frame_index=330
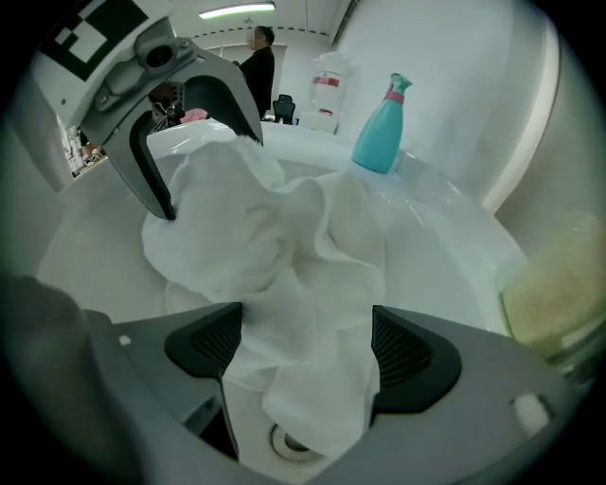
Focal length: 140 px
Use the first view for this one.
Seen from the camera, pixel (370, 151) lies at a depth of 23 centimetres.
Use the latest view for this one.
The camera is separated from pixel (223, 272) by 9 centimetres.
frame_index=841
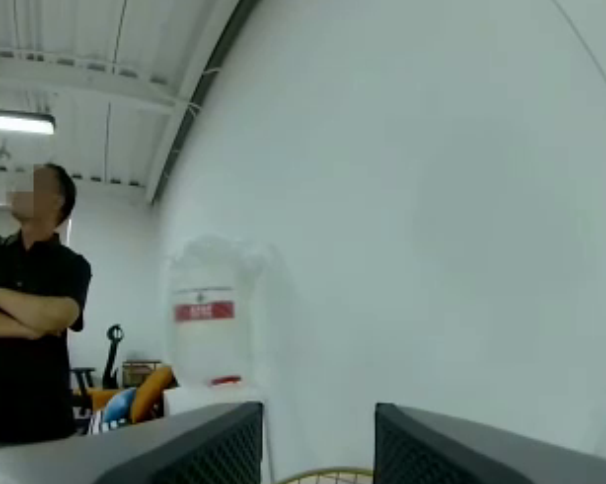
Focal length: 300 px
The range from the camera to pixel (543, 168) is 32 centimetres.
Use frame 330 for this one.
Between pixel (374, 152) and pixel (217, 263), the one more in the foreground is pixel (217, 263).
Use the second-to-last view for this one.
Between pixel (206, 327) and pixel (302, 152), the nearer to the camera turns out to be pixel (206, 327).
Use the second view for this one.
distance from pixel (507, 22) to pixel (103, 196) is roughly 412 centimetres
